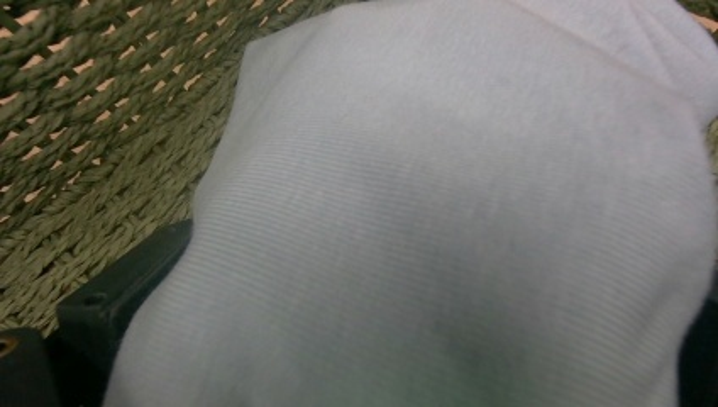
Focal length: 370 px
(1) The spot at pixel <63, 278> — depth?
Solution: 12.5 cm.
(2) What is the depth value of the spot at pixel <105, 226>?
Solution: 13.1 cm.
(3) How far away from the viewer does the spot at pixel <205, 161> sit?
Solution: 13.7 cm.
(4) How far back from the lens is the spot at pixel <229, 33>?
Solution: 14.1 cm.
(5) depth of the spot at pixel <60, 231>
Solution: 13.3 cm.
(6) Where along the depth axis is the spot at pixel <136, 39>, counting from the camera?
Solution: 11.5 cm.
